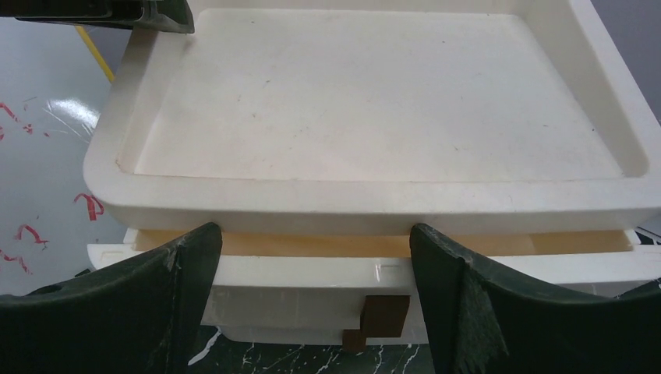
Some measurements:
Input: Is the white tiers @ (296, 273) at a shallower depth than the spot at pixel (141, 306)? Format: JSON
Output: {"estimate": false}
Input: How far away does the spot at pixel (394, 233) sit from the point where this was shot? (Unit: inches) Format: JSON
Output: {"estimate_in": 5.8}
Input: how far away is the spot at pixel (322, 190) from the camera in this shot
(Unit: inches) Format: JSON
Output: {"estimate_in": 5.5}
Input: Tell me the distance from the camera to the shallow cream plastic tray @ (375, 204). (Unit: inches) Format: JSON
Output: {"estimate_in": 5.4}
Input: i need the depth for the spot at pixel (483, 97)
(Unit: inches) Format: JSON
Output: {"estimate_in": 7.9}
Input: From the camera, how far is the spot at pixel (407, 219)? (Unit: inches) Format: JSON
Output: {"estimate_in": 5.5}
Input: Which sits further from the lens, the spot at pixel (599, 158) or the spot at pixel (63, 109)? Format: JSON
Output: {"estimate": "spot at pixel (63, 109)"}
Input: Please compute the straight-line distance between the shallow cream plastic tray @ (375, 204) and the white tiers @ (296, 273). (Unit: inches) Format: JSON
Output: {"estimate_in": 1.7}
